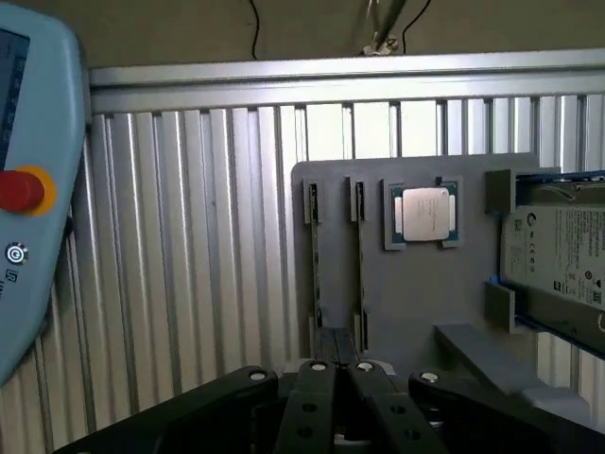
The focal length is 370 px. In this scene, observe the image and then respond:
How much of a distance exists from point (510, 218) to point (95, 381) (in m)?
0.377

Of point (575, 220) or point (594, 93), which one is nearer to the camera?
point (575, 220)

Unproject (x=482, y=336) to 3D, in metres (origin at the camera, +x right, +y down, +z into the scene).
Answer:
(0.142, 0.083, 0.291)

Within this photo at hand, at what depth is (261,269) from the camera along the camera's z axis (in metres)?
0.321

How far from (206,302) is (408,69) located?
0.853 feet

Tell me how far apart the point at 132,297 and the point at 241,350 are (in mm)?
105

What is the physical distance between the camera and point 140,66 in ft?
0.987

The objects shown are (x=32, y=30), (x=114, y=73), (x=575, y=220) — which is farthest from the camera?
(x=114, y=73)

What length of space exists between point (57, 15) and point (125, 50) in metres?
0.230

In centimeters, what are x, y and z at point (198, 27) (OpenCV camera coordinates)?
(-31.0, -60.8, 110.2)

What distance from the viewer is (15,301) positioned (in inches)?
11.04

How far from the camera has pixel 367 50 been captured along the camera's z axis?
0.756m

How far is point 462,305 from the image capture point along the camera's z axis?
318mm

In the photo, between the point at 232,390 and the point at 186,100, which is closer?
the point at 232,390

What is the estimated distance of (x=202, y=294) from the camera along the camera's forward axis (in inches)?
12.63

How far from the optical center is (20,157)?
0.266 metres

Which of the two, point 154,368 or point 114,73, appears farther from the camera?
point 154,368

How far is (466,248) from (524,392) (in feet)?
0.464

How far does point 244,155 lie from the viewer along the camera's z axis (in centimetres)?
31.2

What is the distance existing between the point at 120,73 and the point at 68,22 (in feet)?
3.608

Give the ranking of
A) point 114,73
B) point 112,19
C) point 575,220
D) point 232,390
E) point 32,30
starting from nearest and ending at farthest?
point 232,390 < point 575,220 < point 32,30 < point 114,73 < point 112,19

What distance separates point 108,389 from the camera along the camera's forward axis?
32.6cm

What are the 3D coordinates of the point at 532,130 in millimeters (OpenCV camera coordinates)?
(200, -87, 319)
